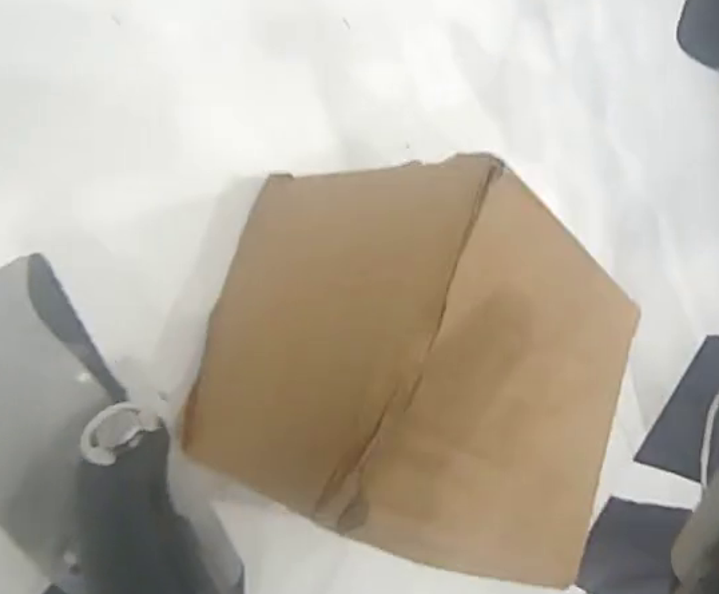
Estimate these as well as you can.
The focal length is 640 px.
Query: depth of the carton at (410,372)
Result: Around 126 mm.
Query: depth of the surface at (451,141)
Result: Around 254 mm.
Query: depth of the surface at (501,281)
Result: Around 140 mm.
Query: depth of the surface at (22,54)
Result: Around 150 mm.
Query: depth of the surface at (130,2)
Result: Around 166 mm.
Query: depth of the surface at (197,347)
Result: Around 182 mm.
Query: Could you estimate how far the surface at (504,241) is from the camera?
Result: Around 139 mm.
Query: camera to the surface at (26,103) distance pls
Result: It's 151 mm away.
